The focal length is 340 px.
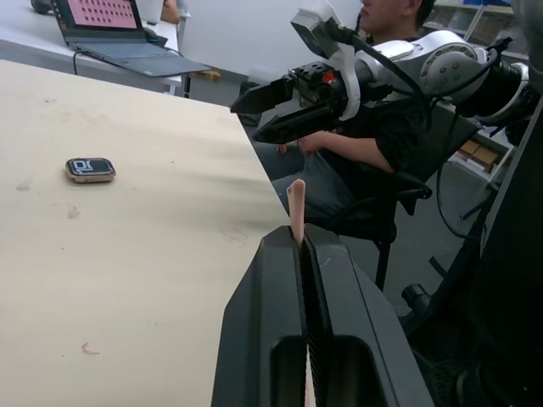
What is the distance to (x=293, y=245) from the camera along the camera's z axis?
0.259 ft

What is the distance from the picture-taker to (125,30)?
958 mm

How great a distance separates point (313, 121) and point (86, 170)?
0.225 m

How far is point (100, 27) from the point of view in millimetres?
877

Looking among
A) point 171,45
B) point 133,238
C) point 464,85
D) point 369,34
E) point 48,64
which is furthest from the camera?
point 171,45

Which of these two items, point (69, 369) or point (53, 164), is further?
point (53, 164)

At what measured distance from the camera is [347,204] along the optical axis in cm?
99.5

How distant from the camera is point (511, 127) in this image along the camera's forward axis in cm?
36.7

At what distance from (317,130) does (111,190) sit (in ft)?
0.704

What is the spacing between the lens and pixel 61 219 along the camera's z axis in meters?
0.268

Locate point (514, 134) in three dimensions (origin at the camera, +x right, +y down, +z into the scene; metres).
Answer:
(0.272, -0.078, 0.366)

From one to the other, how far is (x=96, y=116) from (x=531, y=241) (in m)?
0.496

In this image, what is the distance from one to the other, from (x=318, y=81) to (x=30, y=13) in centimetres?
101.3

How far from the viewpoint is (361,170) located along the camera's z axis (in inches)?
37.85

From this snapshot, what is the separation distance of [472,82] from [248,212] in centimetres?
26.4

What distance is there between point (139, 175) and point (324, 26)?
9.22 inches

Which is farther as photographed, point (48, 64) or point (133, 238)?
point (48, 64)

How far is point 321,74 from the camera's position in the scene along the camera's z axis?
1.096 feet

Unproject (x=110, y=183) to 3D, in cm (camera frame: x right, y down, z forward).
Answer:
(-15.5, -2.1, 32.9)

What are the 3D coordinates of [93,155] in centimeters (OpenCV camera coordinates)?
(-19.0, -5.3, 36.4)

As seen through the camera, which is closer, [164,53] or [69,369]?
[69,369]

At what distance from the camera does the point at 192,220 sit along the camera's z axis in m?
0.316

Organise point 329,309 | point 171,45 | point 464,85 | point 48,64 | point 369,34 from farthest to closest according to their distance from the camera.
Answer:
point 171,45, point 369,34, point 48,64, point 464,85, point 329,309
